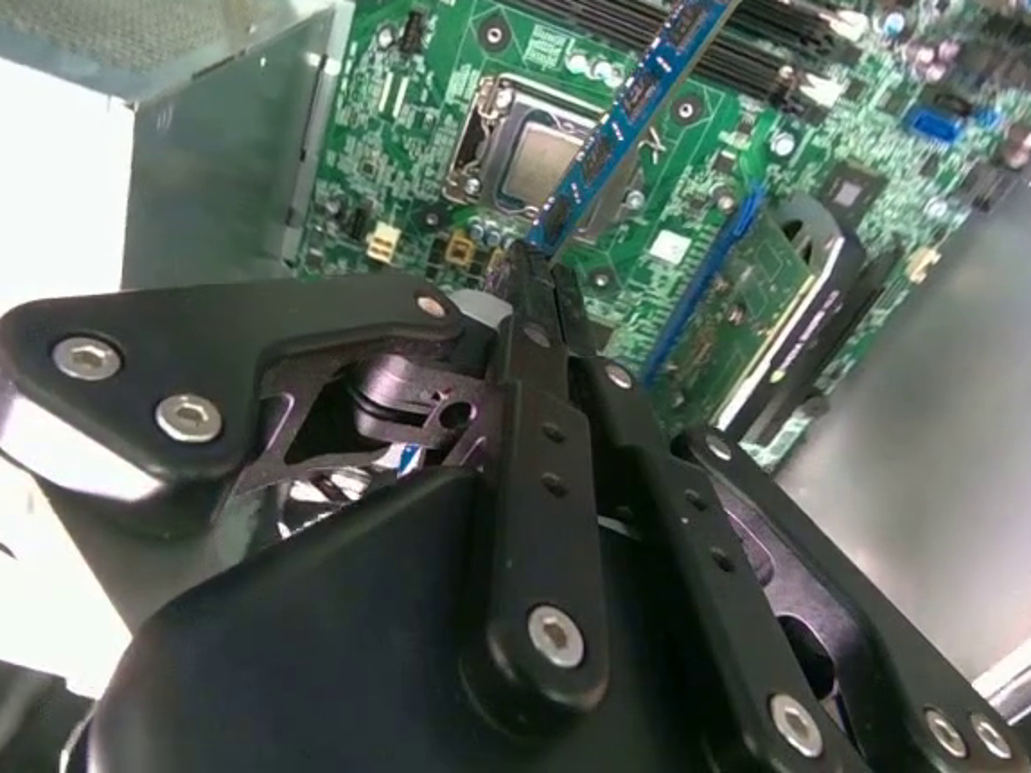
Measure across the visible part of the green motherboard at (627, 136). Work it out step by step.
True span ≈ 24.6 cm
Opposite edges: (343, 65), (967, 222)
Span in pixels = sqrt((967 - 343)^2 + (222 - 65)^2) = 643 px
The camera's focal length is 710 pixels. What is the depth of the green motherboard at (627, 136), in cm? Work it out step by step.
Distance = focal length * true span / span in pixels = 710 * 24.6 / 643 = 27.2 cm
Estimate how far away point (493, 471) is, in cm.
8.7
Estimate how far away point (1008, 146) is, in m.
0.252
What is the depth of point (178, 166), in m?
0.163
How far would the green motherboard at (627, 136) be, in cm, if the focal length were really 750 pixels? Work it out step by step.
Distance = focal length * true span / span in pixels = 750 * 24.6 / 643 = 28.7 cm
